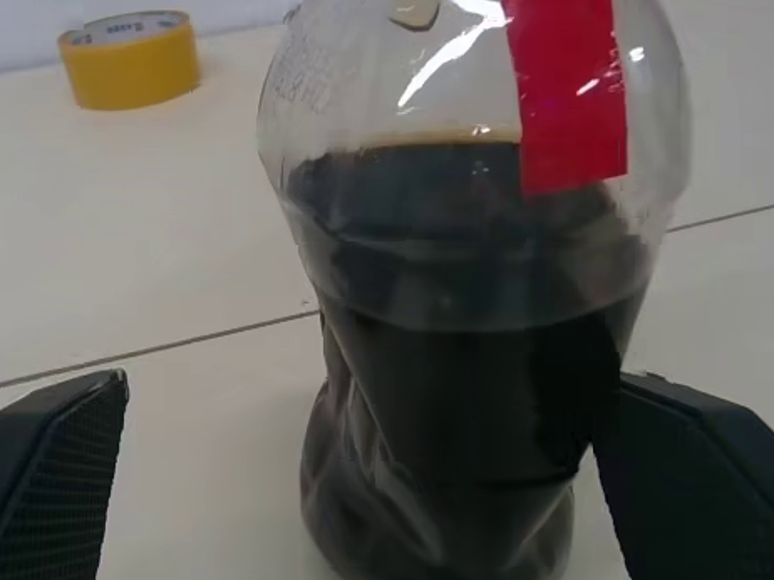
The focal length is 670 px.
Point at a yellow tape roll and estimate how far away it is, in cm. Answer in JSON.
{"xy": [128, 61], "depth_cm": 40.4}
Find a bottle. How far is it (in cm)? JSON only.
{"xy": [530, 141], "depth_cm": 6.5}
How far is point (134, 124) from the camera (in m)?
0.389
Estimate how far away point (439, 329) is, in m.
0.082
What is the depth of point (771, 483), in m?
0.065
